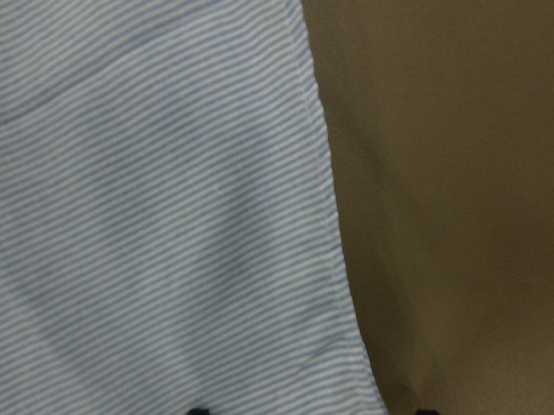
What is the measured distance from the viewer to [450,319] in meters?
0.142

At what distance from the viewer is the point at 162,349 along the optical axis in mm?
135

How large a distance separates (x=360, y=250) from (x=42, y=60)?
123 millimetres

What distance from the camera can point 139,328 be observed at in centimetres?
13.4

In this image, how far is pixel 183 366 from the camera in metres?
0.135

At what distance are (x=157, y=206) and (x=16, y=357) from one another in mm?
69

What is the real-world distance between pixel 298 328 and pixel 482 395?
0.072 m

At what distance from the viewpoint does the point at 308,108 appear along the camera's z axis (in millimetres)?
132

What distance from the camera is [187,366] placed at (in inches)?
5.33

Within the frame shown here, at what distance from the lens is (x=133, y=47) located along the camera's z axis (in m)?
0.129

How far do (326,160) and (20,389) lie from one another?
0.128 meters

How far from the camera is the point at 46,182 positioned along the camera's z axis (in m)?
0.132

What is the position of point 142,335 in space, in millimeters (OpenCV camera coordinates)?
(-46, 43, 134)

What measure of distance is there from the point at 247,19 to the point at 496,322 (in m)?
0.136

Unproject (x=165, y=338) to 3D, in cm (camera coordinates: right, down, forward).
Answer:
(-3.8, 4.5, 13.5)

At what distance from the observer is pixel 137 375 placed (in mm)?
135

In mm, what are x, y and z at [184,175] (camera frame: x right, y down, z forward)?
(-31, -10, 133)

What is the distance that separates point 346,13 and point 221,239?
90mm
